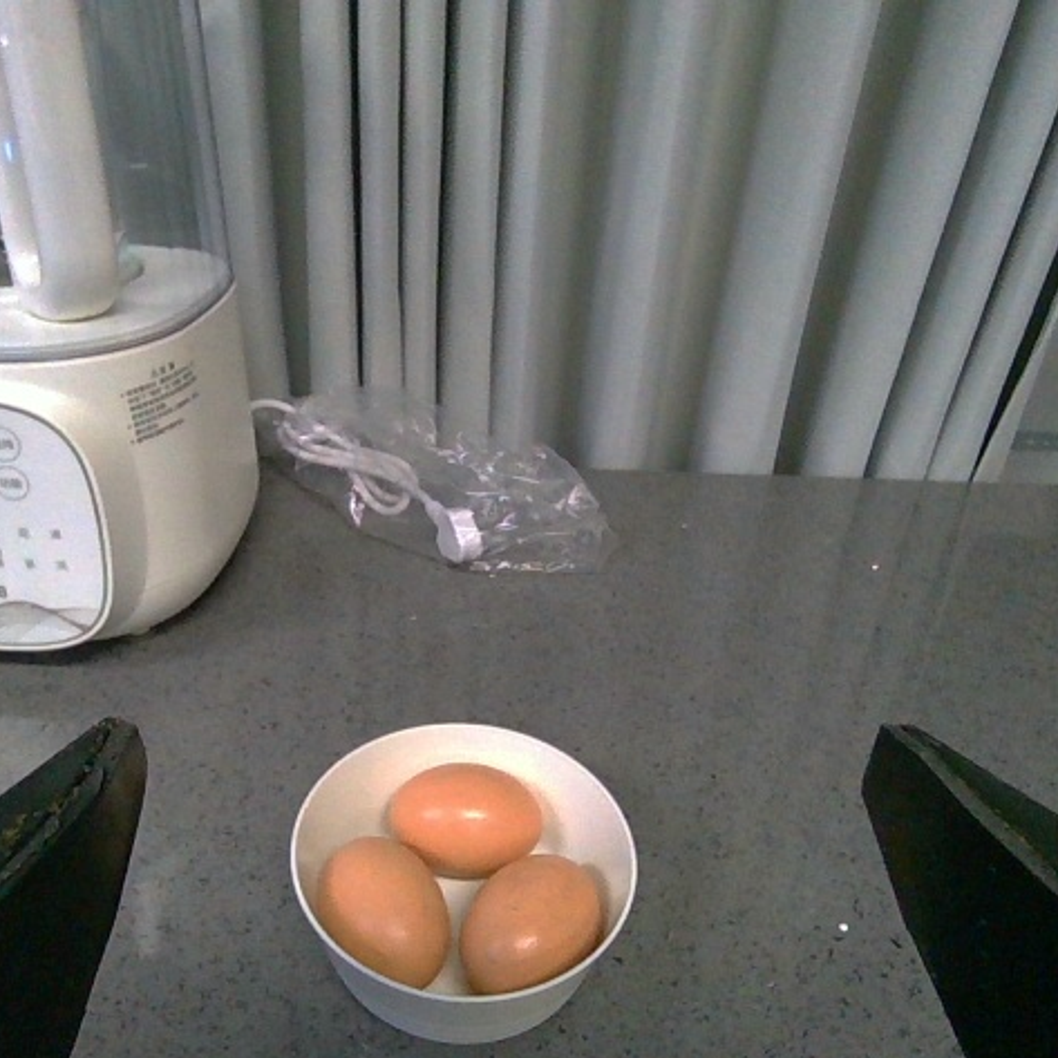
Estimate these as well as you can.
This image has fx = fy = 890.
Input: Placing ten identical items end to end, which would make the longer row: ten of the egg at (x=533, y=927) or the white bowl at (x=587, y=828)?
Output: the white bowl
Input: Placing ten identical items end to end, which would make the longer row: ten of the egg at (x=533, y=927) or the white bowl at (x=587, y=828)?
Output: the white bowl
